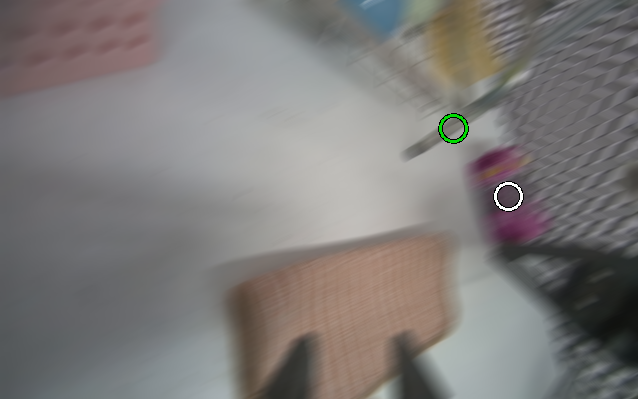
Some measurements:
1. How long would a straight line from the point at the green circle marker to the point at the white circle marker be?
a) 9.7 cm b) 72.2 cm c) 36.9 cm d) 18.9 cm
d
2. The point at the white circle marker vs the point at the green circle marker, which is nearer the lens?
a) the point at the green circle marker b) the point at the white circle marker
a
